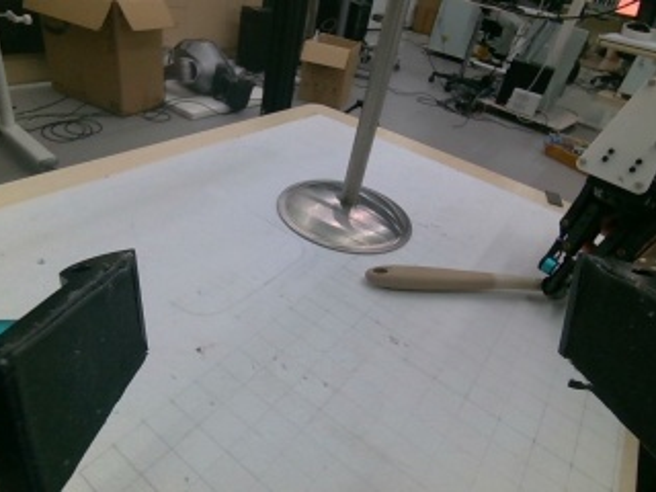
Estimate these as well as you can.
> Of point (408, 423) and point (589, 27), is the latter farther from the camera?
Yes
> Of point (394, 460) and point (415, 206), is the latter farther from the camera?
Yes
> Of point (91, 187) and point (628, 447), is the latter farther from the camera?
No
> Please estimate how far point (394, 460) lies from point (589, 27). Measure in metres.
4.335 meters
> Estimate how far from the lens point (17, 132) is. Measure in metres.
1.686 meters
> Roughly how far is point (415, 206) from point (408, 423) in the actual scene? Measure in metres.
0.313 meters
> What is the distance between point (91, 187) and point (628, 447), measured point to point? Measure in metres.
0.504 meters
